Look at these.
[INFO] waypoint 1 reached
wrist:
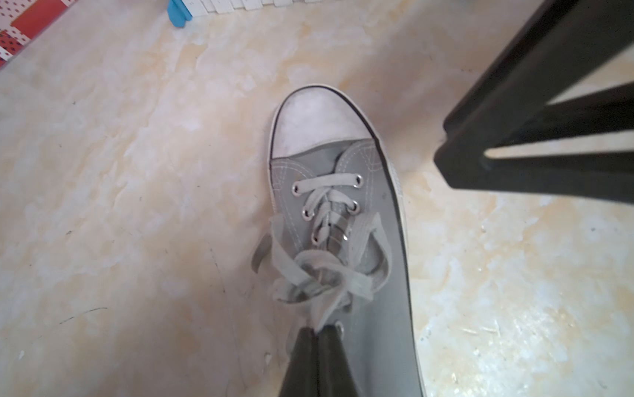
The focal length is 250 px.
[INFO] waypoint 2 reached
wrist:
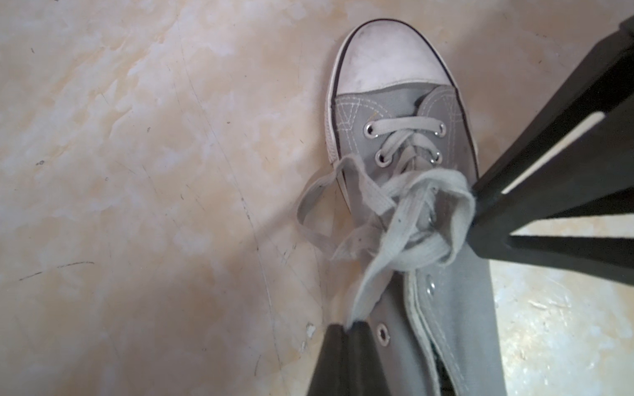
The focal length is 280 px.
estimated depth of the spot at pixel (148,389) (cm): 17.7
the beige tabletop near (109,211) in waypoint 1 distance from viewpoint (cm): 23.0
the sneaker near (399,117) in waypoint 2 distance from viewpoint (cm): 14.8
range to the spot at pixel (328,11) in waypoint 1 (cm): 23.9
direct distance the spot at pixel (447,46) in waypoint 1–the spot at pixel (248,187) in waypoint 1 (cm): 19.9
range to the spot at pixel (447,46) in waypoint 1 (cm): 20.9
